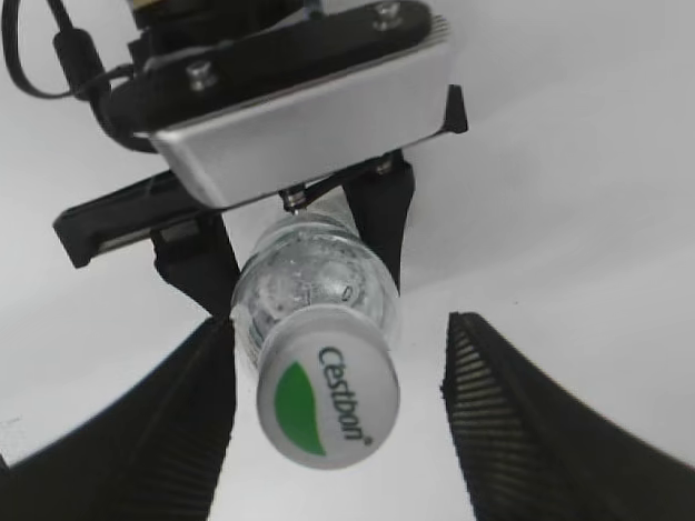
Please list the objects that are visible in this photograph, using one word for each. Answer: Bottle, gripper, cable, screws
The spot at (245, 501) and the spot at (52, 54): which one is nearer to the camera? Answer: That would be the spot at (52, 54).
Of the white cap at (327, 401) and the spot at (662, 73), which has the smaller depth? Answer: the white cap at (327, 401)
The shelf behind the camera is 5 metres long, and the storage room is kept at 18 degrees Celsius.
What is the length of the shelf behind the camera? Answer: The shelf behind the camera is 5 metres long.
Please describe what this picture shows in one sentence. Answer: A black and silver mechanical gripper is positioned around a clear bottle with a white and green cap, above a pale surface, with two blurred dark fingers in the foreground.
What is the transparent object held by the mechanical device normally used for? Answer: It is normally used for holding a drink.
